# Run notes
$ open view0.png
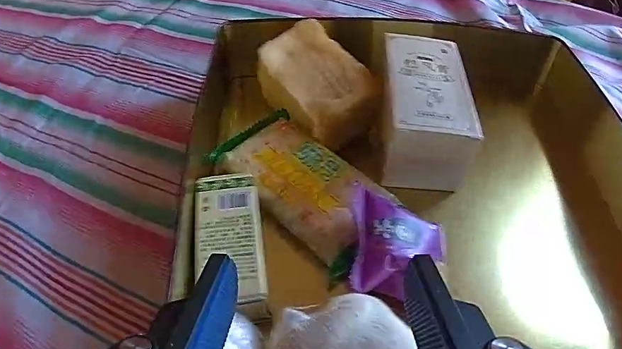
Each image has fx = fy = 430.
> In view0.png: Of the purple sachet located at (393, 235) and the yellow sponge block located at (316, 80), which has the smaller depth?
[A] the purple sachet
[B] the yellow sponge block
[A]
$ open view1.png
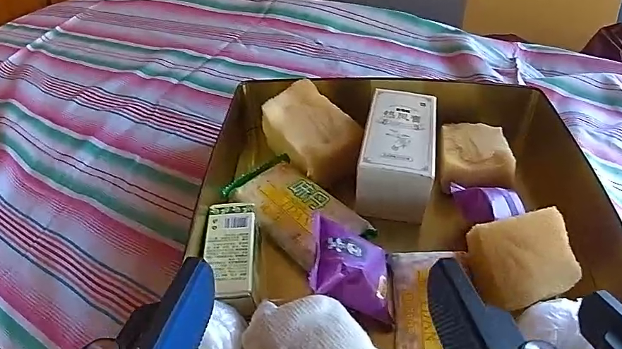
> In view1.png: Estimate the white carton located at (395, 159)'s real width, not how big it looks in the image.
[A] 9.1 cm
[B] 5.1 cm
[B]
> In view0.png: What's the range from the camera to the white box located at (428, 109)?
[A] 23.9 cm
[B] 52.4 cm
[A]
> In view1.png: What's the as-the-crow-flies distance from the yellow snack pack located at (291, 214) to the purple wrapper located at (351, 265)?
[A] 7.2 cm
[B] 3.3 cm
[A]
